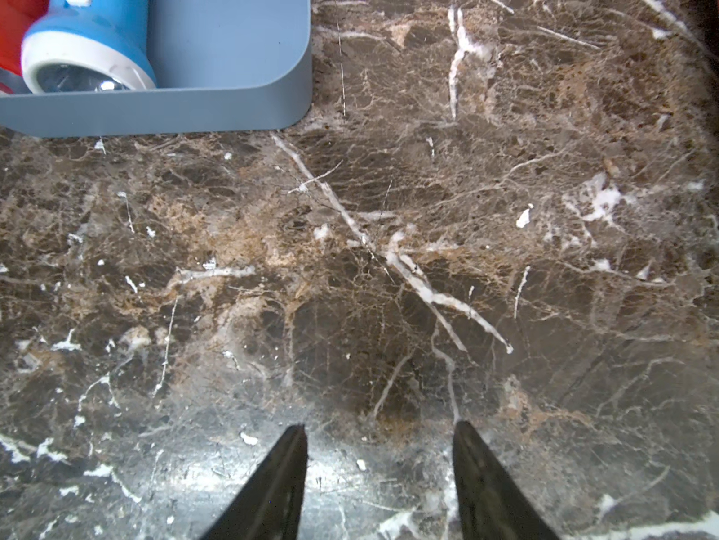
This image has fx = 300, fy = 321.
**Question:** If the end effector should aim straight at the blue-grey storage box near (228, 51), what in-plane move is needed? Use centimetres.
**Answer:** 9.1 centimeters left, 11.5 centimeters up

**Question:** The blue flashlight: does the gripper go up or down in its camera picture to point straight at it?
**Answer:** up

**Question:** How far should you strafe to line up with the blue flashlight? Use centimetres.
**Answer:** 13.2 centimeters left

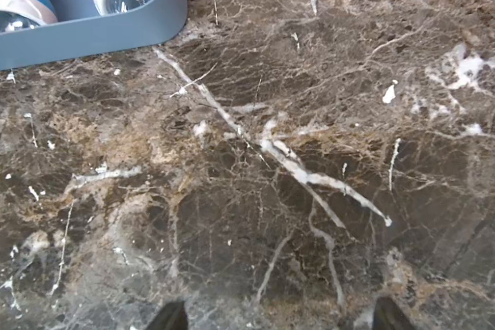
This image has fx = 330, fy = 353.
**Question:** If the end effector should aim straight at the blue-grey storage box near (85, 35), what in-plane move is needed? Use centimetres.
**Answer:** 11.3 centimeters left, 4.9 centimeters up

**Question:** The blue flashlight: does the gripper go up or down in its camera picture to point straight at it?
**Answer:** up

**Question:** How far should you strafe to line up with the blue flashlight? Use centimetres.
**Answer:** 15.5 centimeters left

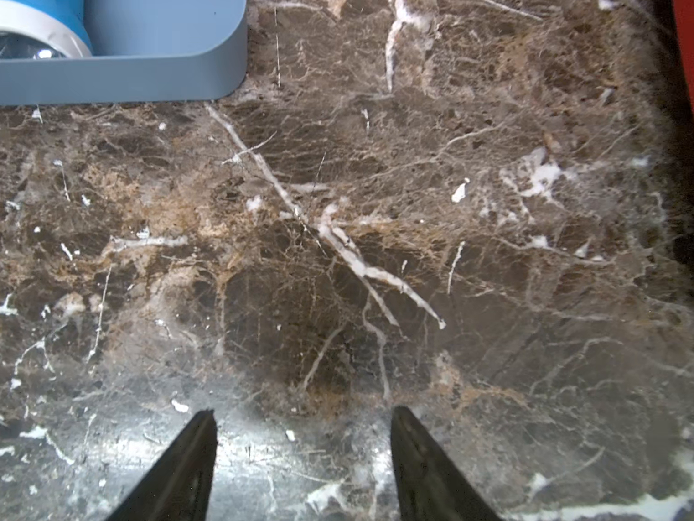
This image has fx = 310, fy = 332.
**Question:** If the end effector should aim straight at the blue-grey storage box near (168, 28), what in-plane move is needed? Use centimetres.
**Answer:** 8.1 centimeters left, 11.7 centimeters up

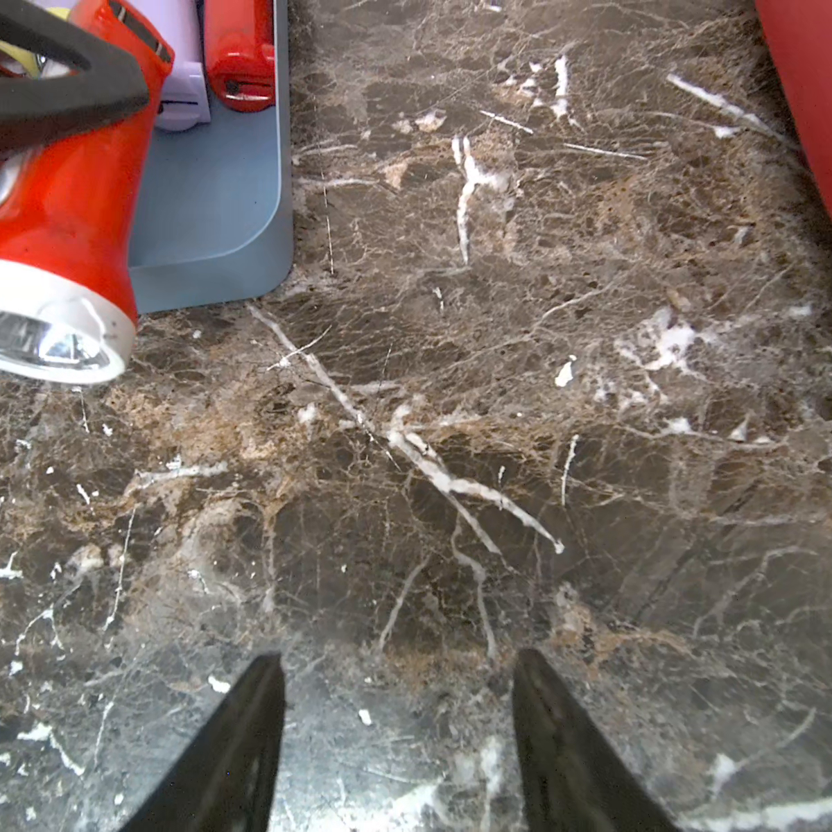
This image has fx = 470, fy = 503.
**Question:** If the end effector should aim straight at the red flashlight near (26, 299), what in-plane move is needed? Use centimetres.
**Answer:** 9.1 centimeters left, 6.0 centimeters up

